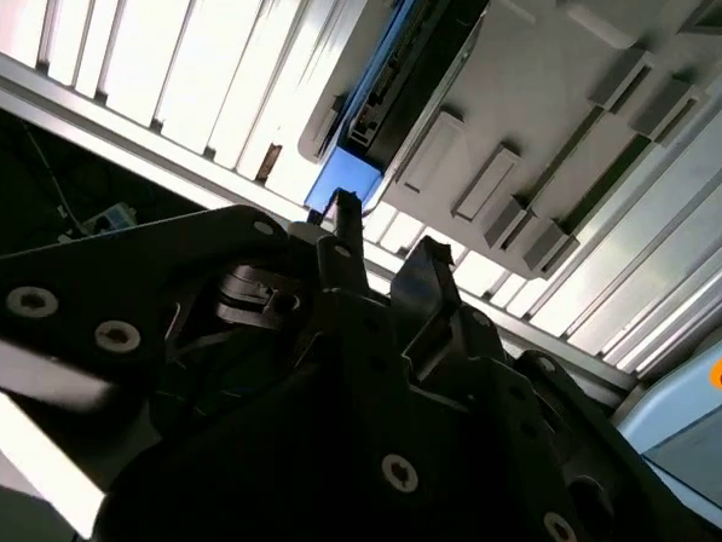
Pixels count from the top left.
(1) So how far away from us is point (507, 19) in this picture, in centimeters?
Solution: 28.5
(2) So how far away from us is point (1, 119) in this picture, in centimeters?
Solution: 113.6
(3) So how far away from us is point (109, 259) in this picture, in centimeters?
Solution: 7.9
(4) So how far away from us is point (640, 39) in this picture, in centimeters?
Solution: 29.0
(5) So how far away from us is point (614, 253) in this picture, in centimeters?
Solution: 36.6
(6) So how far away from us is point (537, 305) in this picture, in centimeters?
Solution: 39.3
